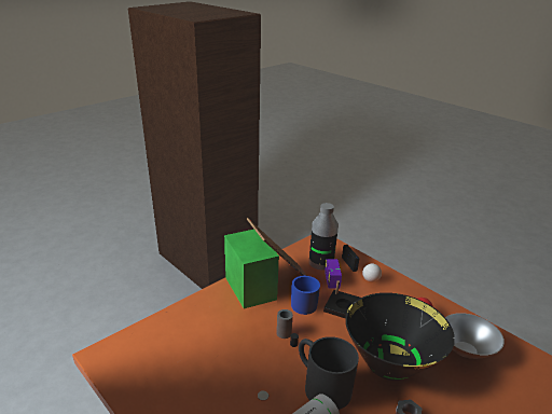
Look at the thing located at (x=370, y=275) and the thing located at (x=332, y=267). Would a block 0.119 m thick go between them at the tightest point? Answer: No
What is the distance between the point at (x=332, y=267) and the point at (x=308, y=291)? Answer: 0.090 m
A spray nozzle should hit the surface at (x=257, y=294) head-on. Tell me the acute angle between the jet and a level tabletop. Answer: 0 deg
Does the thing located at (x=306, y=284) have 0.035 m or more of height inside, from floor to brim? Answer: Yes
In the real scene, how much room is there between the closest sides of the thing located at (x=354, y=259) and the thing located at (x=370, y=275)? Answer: 0.021 m
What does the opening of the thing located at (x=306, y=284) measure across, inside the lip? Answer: 0.051 m
